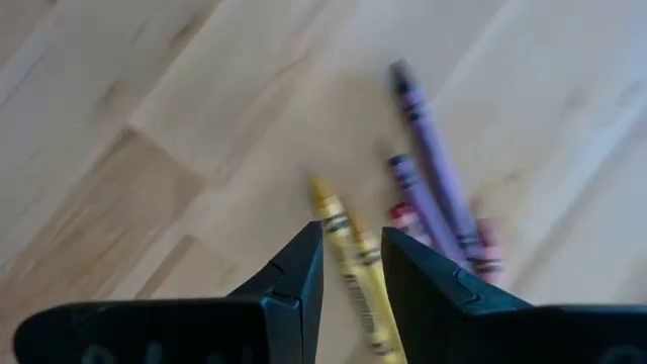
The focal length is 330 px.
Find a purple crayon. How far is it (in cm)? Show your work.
Location: (414, 105)
Endpoints: (396, 63), (470, 246)
Apparent size = √((470 − 396)² + (246 − 63)²) = 197 px
Actual size ≈ 9.0 cm
Distance from the camera = focal length × actual size / apparent size = 330 × 9.0 / 197 = 15.1 cm
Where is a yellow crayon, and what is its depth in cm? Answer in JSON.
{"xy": [387, 349], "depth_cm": 14.7}
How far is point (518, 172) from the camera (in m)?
0.155
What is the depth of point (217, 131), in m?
0.134
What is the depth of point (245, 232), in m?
0.139
